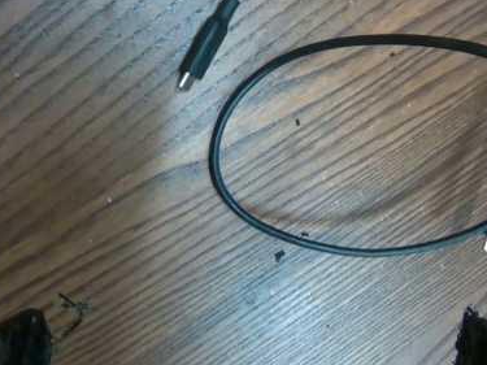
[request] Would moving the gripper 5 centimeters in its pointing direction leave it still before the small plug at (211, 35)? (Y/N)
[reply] Y.
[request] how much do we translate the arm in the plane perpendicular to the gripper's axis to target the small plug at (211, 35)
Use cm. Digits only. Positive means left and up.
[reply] (+2, +5)
